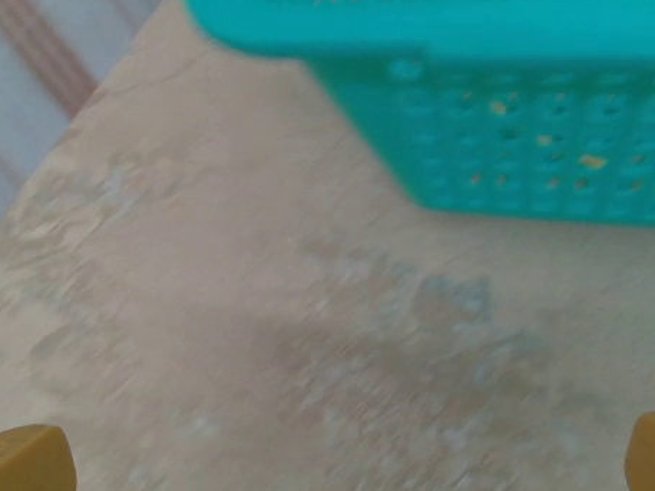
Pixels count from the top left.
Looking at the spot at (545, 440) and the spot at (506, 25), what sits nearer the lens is the spot at (506, 25).
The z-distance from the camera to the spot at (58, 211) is 10.1 inches.
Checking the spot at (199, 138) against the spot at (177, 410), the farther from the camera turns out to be the spot at (199, 138).
